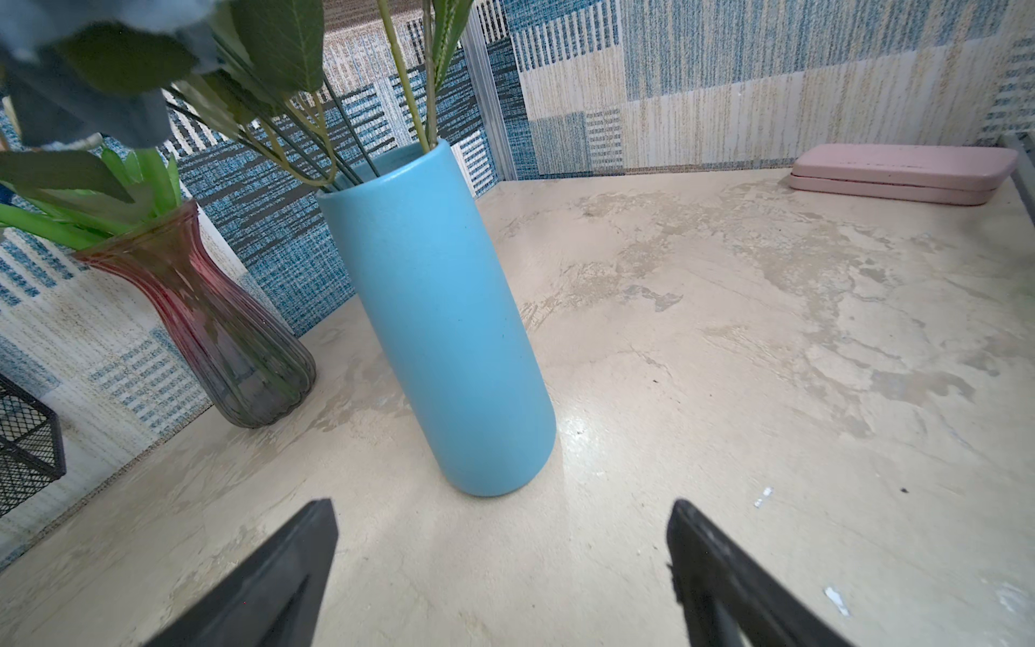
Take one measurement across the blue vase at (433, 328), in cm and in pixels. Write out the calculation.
Actual span ≈ 7.8 cm
Endpoints: (384, 350), (511, 294)
Span in pixels = √((511 − 384)² + (350 − 294)²) = 139 px
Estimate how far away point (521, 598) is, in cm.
21.5
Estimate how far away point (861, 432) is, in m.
0.228
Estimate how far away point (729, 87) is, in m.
0.540
